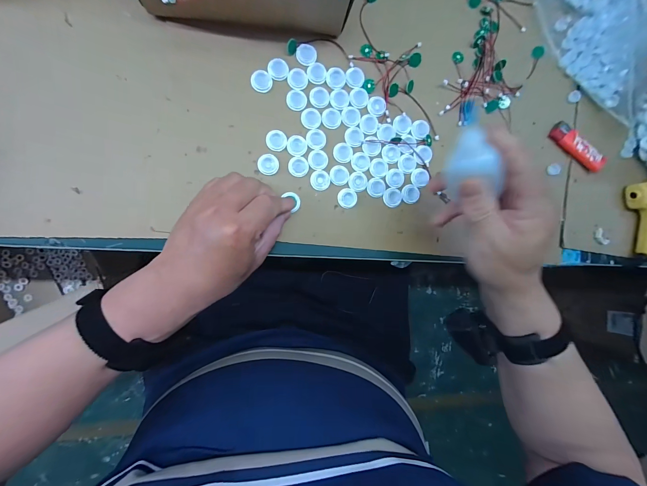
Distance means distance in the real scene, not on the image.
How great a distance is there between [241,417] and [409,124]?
15.86 inches

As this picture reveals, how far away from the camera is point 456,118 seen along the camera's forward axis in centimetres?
33.9

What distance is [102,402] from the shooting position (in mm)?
974

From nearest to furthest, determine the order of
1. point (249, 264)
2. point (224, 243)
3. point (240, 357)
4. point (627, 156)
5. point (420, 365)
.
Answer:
point (224, 243) < point (249, 264) < point (240, 357) < point (627, 156) < point (420, 365)

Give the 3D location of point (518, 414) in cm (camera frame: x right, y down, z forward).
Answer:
(22.5, 19.8, 32.0)

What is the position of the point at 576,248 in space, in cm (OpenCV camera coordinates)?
(33.9, 0.7, 37.0)

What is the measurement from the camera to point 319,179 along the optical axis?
0.318 metres

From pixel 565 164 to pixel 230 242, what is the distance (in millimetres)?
428

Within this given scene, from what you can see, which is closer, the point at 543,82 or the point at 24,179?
the point at 24,179

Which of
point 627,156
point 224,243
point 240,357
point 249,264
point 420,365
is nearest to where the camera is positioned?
point 224,243

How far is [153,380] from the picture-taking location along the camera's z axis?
399 millimetres

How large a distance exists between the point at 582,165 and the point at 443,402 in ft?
3.557

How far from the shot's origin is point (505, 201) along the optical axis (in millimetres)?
231

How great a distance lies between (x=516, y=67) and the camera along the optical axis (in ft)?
1.163

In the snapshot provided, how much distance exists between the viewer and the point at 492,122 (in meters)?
0.351

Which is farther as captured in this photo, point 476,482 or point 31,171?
point 476,482

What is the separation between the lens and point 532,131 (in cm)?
35.1

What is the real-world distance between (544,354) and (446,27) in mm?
386

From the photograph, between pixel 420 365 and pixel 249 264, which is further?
pixel 420 365

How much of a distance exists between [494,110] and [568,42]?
0.468 feet

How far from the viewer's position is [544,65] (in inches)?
13.99

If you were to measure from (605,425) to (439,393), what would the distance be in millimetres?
963

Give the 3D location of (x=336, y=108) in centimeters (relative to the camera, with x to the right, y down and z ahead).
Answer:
(1.5, -15.6, 31.9)
